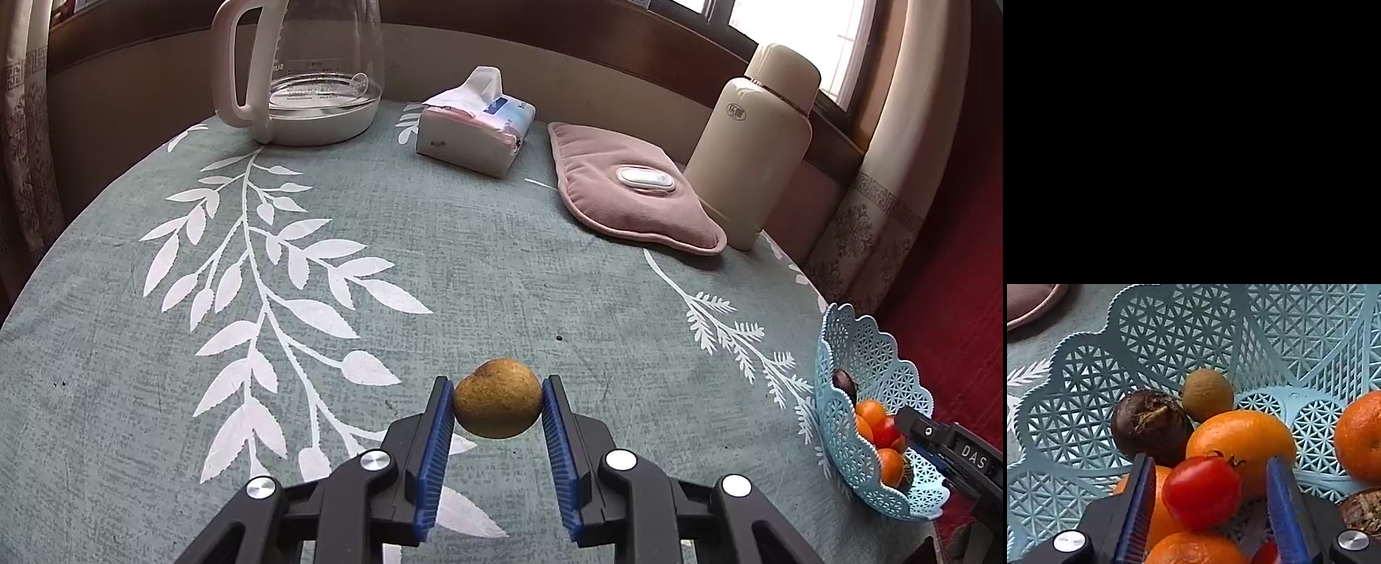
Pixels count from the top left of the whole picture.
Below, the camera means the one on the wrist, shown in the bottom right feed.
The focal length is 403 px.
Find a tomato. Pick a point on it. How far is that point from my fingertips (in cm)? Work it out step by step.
Where the fingertips would meet: at (1210, 476), depth ~ 12.9 cm
Tomato: at (1201, 491), depth ~ 13.0 cm
Ahead = object depth - fingertip depth = 13.0 - 12.9 = 0.1 cm
Right of the fingertips ~ -0.3 cm
Down from the fingertips ~ 0.5 cm
Total distance = sqrt(ahead**2 + right**2 + down**2) = sqrt(0.1**2 + (-0.3)**2 + 0.5**2) = 0.6 cm
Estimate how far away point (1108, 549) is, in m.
0.077
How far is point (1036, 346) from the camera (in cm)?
29.3
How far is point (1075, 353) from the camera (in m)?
0.199
